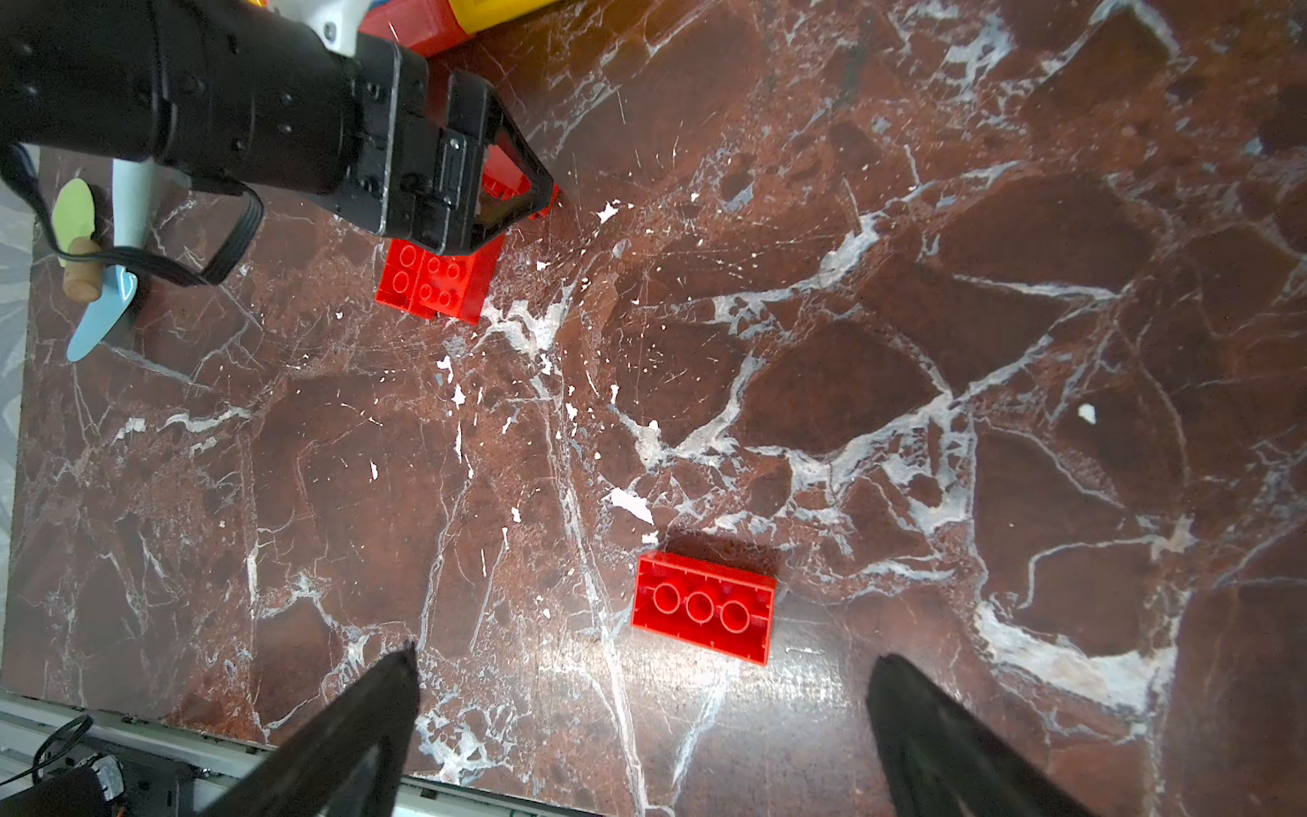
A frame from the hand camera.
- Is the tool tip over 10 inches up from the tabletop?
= No
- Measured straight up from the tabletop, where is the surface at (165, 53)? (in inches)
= 6.6
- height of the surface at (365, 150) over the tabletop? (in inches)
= 4.4
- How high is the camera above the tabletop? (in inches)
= 9.4
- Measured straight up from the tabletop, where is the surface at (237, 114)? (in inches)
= 5.8
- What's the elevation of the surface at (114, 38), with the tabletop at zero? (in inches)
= 6.9
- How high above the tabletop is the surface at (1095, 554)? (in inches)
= 0.0
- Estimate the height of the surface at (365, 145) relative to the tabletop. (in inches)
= 4.4
